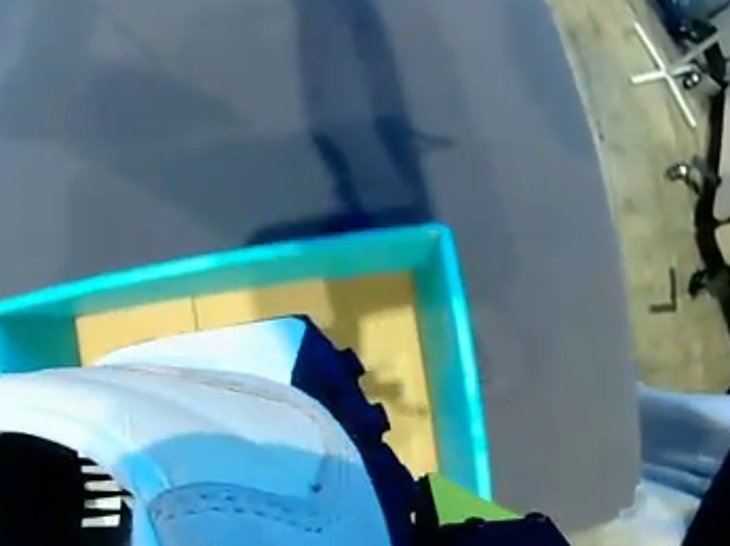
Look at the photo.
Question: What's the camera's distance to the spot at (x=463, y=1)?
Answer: 467 millimetres

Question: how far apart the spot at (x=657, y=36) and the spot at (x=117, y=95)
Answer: 1920 millimetres

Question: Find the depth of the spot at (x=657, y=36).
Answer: 1367 millimetres

